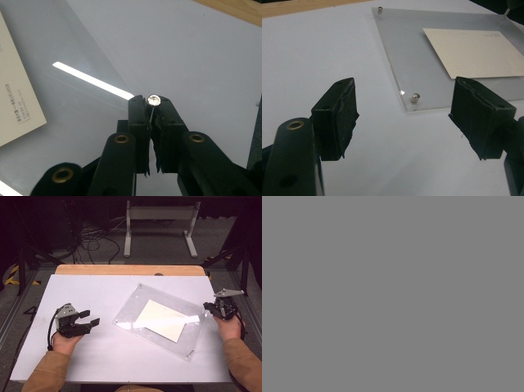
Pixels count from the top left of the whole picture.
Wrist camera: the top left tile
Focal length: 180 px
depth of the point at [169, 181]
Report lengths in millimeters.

142 mm

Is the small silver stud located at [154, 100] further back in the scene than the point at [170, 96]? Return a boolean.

False

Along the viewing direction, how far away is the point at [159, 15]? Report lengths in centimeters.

23.6 cm

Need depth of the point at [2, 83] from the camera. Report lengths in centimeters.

16.8 cm

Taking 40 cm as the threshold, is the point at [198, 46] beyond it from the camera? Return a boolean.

False

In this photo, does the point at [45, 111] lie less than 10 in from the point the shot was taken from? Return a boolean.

True

